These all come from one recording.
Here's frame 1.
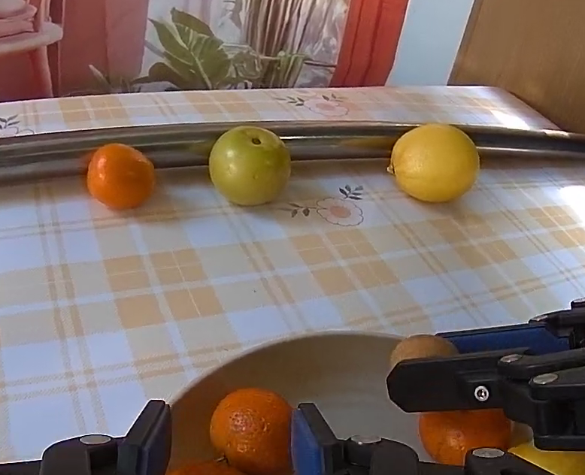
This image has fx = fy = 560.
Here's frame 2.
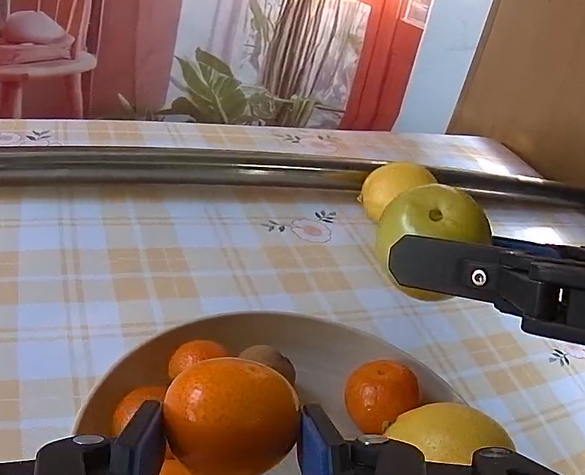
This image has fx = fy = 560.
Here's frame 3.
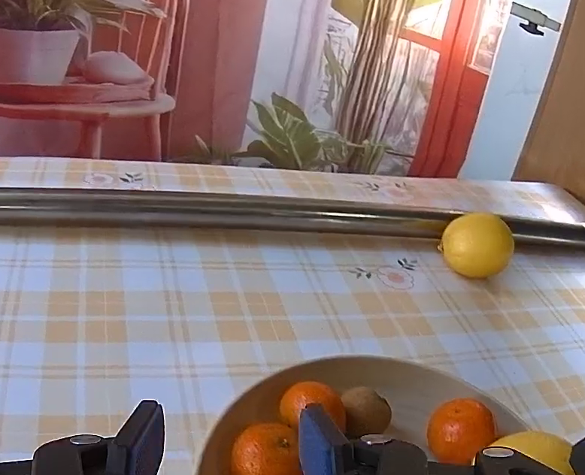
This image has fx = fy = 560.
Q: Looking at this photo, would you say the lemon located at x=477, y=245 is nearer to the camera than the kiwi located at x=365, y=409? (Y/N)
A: N
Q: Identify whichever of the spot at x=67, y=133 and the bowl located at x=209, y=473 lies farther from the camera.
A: spot at x=67, y=133
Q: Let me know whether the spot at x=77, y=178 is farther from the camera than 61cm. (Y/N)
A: N
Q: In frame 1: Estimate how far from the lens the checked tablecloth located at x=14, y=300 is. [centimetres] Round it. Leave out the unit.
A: 24
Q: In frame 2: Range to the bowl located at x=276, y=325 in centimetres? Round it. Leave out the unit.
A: 29
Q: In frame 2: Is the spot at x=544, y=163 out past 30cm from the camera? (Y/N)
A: Y
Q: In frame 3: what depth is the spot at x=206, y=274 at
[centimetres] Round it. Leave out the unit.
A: 39
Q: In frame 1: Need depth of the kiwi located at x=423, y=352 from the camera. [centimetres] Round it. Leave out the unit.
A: 20
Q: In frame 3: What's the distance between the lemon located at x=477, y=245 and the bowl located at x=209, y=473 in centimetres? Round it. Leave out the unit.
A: 30
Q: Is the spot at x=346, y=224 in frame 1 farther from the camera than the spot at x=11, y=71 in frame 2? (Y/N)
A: N
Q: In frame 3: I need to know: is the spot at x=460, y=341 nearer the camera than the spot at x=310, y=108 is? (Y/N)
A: Y
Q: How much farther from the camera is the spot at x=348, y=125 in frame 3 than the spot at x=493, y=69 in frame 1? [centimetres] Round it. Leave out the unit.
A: 17
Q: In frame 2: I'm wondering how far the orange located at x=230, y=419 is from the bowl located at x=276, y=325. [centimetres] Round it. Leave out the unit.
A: 16
